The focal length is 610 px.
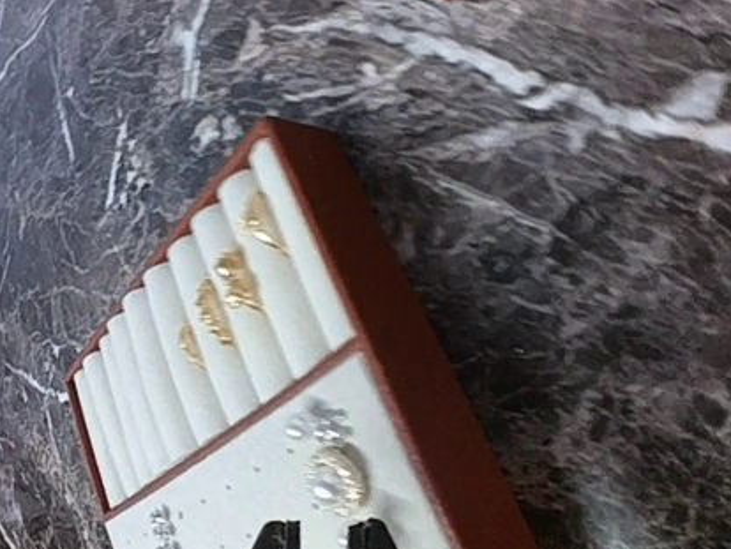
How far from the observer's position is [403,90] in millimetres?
144

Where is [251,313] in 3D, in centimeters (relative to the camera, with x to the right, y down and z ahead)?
(-2.8, 1.0, 14.7)

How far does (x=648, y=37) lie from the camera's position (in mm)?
104

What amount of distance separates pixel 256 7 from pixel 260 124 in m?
0.064

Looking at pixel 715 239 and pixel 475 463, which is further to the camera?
pixel 475 463

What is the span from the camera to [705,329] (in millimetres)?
99

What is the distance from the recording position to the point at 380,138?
14.9 centimetres

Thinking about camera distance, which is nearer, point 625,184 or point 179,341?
point 625,184

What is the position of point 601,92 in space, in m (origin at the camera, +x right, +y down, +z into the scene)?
(0.048, -0.036, 0.112)

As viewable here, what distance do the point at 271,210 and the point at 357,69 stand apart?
0.150 feet

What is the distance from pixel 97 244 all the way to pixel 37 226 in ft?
0.297

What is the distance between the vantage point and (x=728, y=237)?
96 mm

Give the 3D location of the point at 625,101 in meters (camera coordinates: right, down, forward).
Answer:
(0.052, -0.033, 0.108)

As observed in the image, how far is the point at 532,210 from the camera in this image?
0.123 meters

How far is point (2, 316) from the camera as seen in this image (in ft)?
1.187

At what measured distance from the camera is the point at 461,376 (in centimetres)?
13.4

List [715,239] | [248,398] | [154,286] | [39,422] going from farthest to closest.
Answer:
[39,422], [154,286], [248,398], [715,239]

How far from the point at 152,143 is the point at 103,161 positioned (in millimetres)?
47

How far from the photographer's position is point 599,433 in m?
0.112

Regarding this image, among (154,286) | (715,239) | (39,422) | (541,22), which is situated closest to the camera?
(715,239)

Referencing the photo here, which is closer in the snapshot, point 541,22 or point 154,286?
point 541,22

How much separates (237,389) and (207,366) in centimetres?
1.4

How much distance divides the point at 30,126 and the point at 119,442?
24.0cm
